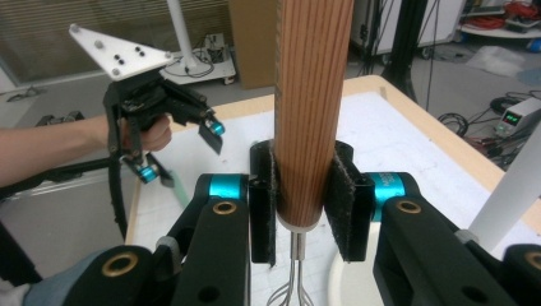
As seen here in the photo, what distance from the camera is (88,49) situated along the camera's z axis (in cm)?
26.6

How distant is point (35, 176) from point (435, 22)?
8.351 feet

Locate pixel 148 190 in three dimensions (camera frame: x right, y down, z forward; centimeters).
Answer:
(-19.9, 6.3, 45.3)

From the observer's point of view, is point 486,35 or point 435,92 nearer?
point 435,92

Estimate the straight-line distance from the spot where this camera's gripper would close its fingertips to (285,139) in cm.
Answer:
3.1

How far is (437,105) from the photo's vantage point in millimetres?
1709

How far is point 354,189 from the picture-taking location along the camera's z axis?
0.075 m

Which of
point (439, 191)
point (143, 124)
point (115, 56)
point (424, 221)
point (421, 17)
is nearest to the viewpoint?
point (424, 221)

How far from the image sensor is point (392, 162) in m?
0.455

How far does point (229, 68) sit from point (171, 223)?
6.042 ft

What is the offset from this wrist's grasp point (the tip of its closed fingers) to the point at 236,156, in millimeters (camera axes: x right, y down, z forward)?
(-70, 0, 386)

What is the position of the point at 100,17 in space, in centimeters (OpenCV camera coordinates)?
(-135.8, -107.8, 219.2)

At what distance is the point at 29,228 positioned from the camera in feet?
3.945

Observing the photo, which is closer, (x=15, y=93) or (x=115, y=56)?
(x=115, y=56)

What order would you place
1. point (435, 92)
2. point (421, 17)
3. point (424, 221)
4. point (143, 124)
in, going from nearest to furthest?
1. point (424, 221)
2. point (143, 124)
3. point (421, 17)
4. point (435, 92)

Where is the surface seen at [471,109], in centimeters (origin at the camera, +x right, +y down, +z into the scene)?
(120.3, -26.0, 164.9)

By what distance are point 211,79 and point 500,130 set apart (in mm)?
1837

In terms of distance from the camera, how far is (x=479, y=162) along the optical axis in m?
0.457

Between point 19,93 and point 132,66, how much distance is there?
276.0 cm

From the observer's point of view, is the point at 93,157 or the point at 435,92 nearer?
the point at 93,157

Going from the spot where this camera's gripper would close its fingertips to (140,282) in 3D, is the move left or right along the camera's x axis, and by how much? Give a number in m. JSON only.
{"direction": "left", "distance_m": 0.032}

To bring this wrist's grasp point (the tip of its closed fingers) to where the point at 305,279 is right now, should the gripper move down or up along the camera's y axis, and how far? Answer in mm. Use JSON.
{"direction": "down", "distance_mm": 142}

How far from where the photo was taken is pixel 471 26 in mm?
2261

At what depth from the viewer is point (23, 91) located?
2268 mm

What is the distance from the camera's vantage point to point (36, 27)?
7.023 feet

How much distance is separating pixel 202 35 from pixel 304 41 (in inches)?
100.35

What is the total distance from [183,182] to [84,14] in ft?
7.956
